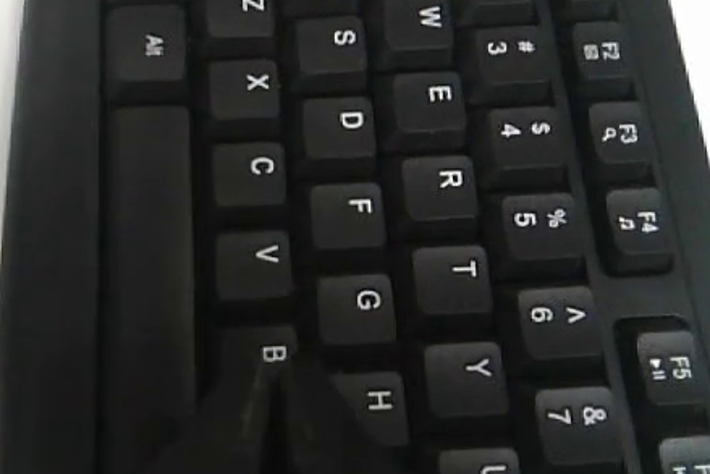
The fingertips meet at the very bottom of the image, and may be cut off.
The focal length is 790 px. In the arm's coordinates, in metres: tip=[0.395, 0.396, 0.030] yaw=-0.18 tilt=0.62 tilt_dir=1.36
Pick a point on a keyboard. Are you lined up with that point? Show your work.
Keyboard: at (395, 165)
Where the gripper would land, going straight down: (267, 454)
Gap right in the picture: about 0.024 m
Gap up in the picture: about 0.056 m
Picture right, in the arm's axes = (cos(yaw), sin(yaw)) = (cos(-0.18), sin(-0.18)) = (0.984, -0.179)
Picture up, in the arm's axes = (-sin(yaw), cos(yaw)) = (0.179, 0.984)
Move = gap right * picture right + gap up * picture up = 0.024 * (0.984, -0.179) + 0.056 * (0.179, 0.984) = (0.034, 0.051) m
New position = tip + move = (0.395, 0.396) + (0.034, 0.051) = (0.429, 0.447) m
Length of the move = sqrt(0.034^2 + 0.051^2) = 0.061 m
Lined up (within 0.02 m)? 0.061 >= 0.02, so no
